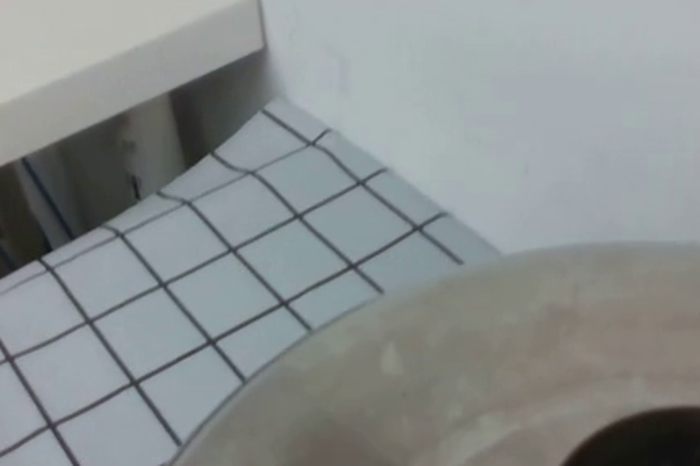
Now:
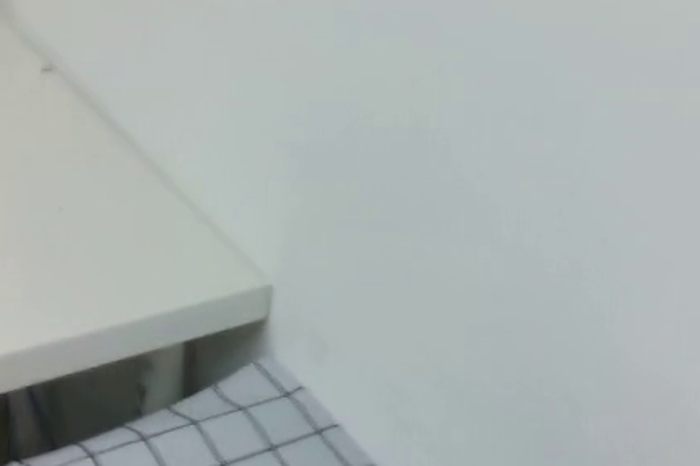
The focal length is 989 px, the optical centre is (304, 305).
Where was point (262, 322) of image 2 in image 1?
[262, 54]
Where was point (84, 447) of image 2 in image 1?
[44, 261]
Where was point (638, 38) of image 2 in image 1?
out of view
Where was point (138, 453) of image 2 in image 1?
[113, 256]
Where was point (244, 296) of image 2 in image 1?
[225, 17]
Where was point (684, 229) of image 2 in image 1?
out of view
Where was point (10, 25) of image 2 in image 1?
out of view
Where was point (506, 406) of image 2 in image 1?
[626, 53]
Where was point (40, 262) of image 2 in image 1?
out of view
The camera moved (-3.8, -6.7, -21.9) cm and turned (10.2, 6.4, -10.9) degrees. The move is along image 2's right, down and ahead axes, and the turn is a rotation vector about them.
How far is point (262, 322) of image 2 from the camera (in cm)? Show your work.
Same point in image 1: (262, 54)
Lens distortion: small
With the camera's turn undone = (262, 54) rotated by (-10.2, -6.4, 10.9) degrees = (185, 219)
Disparity in y = 219 - 322 = -103 px
Pixels from centre = 219 - 305 = -86 px
Depth = (focal length × move down - pixels from centre × move ahead) / disparity = (989 × (-6.7) - (-86) × (-21.9)) / (-103) = (-6626.3 - 1883.4) / (-103) = -8509.7 / (-103) = 82.6 cm
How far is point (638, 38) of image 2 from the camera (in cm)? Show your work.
Same point in image 1: out of view, so can't triangulate
Depth ≈ 46.4 cm
